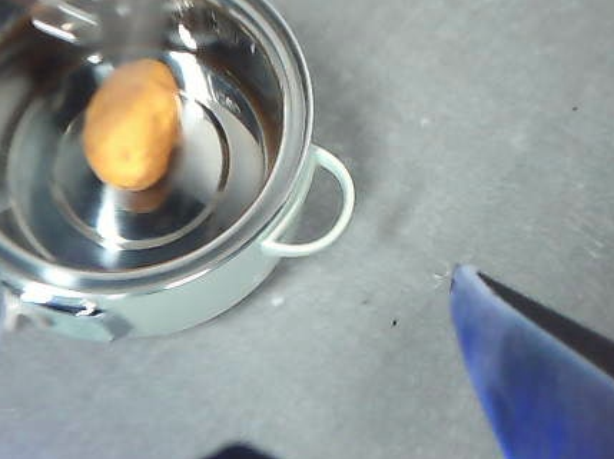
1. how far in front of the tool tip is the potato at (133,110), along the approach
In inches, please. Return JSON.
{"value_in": 11.4}
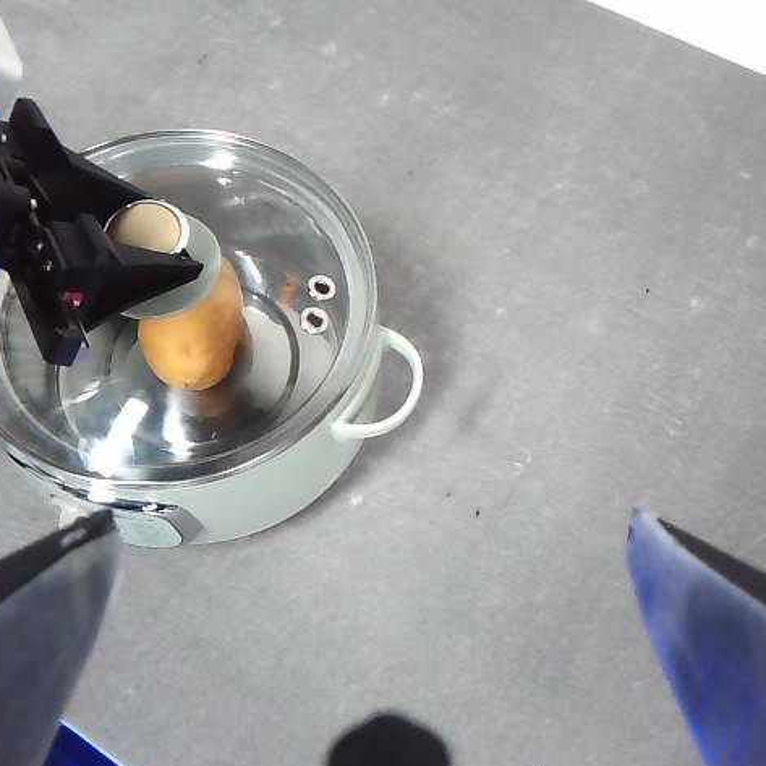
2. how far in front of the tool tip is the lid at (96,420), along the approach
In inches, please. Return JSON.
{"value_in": 13.5}
